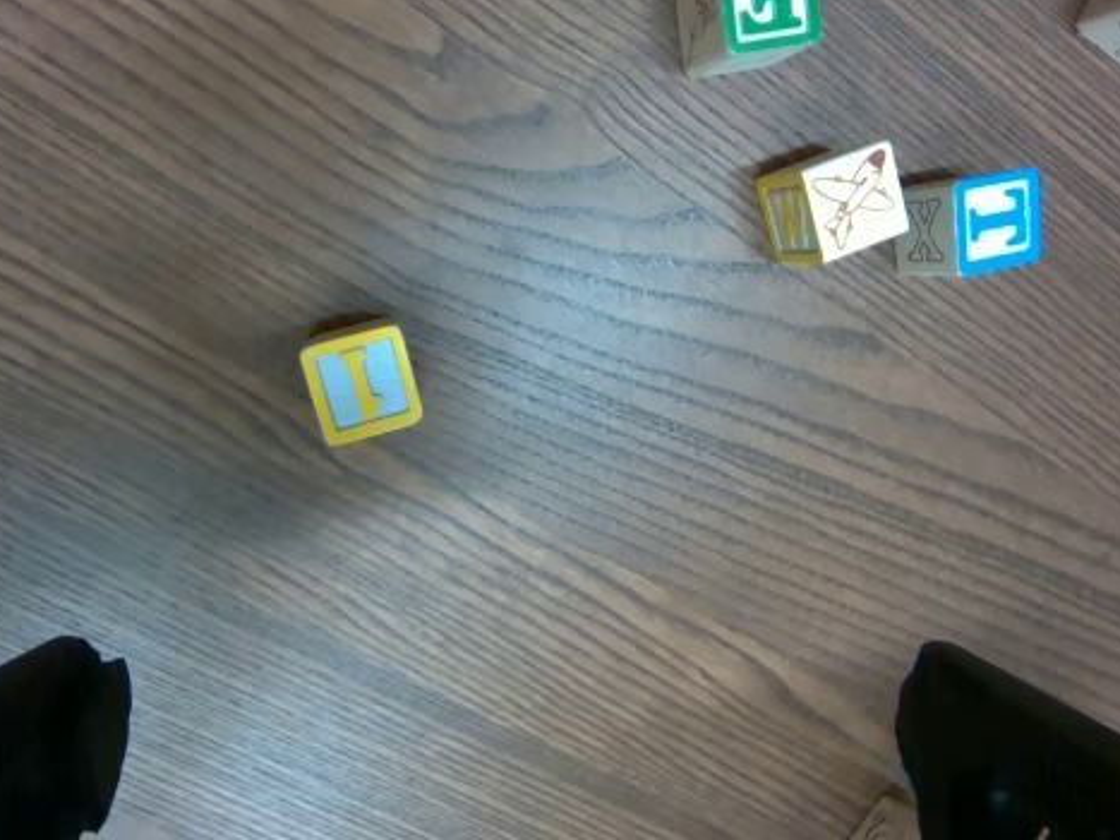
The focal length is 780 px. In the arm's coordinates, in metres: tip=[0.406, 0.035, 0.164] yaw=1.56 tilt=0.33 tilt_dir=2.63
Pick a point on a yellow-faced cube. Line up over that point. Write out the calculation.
Yellow-faced cube: pixel (356, 368)
Where the gripper would land: (400, 427)
Error right in the image ≈ -0.014 m
Error up in the image ≈ 0.023 m
Image right, in the arm's axes = (cos(yaw), sin(yaw)) = (cos(1.56), sin(1.56)) = (0.011, 1.000)
Image up, in the arm's axes = (-sin(yaw), cos(yaw)) = (-1.000, 0.011)
Move = error right * image right + error up * image up = -0.014 * (0.011, 1.000) + 0.023 * (-1.000, 0.011) = (-0.023, -0.014) m
New position = tip + move = (0.406, 0.035) + (-0.023, -0.014) = (0.383, 0.021) m
Length of the move = sqrt((-0.023)^2 + (-0.014)^2) = 0.027 m
Lined up before the move (within 0.02 m)? 0.027 >= 0.02, so no
